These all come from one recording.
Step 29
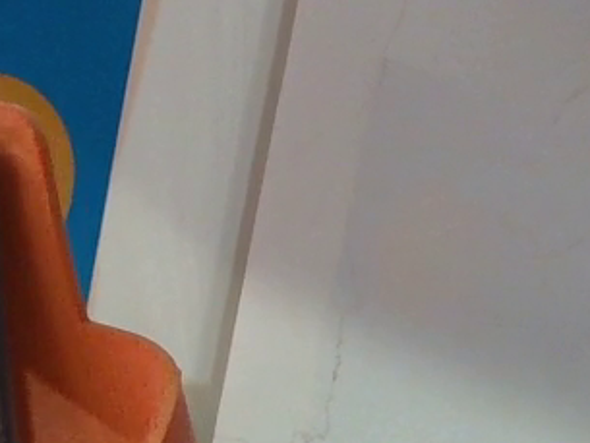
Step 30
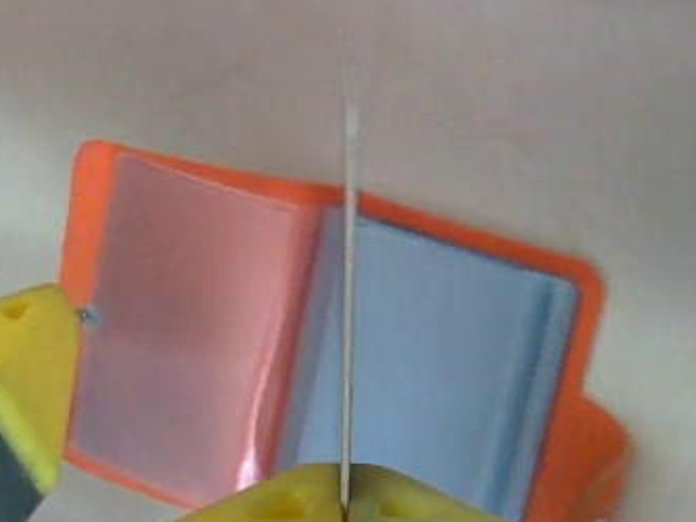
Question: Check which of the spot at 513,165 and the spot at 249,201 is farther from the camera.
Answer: spot at 249,201

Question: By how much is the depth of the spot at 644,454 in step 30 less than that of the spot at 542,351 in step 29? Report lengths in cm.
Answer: 16.4

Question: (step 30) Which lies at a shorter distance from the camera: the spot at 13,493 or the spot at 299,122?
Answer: spot at 13,493

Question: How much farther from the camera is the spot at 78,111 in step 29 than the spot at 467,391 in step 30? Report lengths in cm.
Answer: 47.4

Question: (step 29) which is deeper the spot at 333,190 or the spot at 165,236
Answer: spot at 165,236

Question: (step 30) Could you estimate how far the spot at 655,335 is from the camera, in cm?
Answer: 18.0

